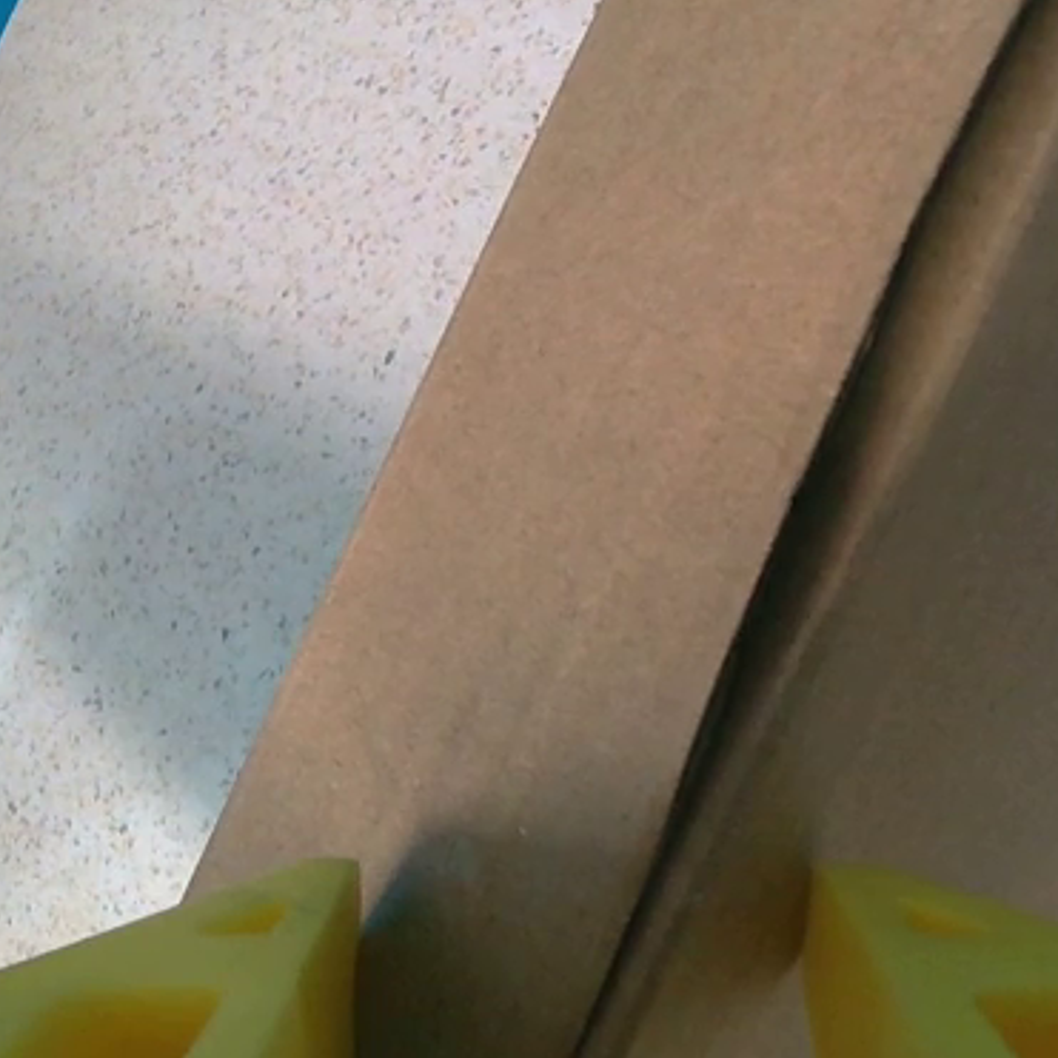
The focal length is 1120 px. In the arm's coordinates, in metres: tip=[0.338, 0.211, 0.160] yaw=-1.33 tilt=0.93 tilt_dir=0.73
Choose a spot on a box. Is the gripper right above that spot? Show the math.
Box: pixel (959, 266)
Spot straight below the gripper: (591, 919)
Error right in the image ≈ 0.039 m
Error up in the image ≈ 0.044 m
Image right, in the arm's axes = (cos(yaw), sin(yaw)) = (cos(-1.33), sin(-1.33)) = (0.238, -0.971)
Image up, in the arm's axes = (-sin(yaw), cos(yaw)) = (0.971, 0.238)
Move = error right * image right + error up * image up = 0.039 * (0.238, -0.971) + 0.044 * (0.971, 0.238) = (0.052, -0.027) m
New position = tip + move = (0.338, 0.211) + (0.052, -0.027) = (0.390, 0.184) m
Length of the move = sqrt(0.052^2 + (-0.027)^2) = 0.059 m
Lined up (within 0.02 m)? 0.059 >= 0.02, so no
